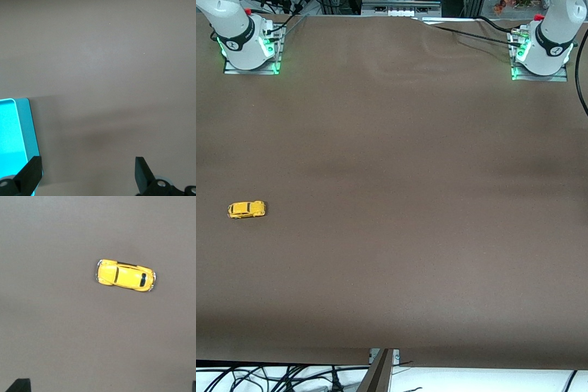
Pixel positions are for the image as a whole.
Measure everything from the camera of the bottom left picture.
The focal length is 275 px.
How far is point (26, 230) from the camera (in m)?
0.53
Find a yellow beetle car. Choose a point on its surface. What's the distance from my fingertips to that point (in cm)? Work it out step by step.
Where the fingertips would meet: pixel (113, 386), depth ≈ 16.4 cm
Yellow beetle car: pixel (124, 275), depth ≈ 49.6 cm
Forward = object depth - fingertip depth = 49.6 - 16.4 = 33.2 cm
Right of the fingertips ≈ -0.2 cm
Down from the fingertips ≈ -8.0 cm
Distance = √(forward² + right² + down²) = √(33.2² + (-0.2)² + (-8.0)²) = 34.2 cm
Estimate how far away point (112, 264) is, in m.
0.50
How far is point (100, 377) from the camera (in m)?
0.56
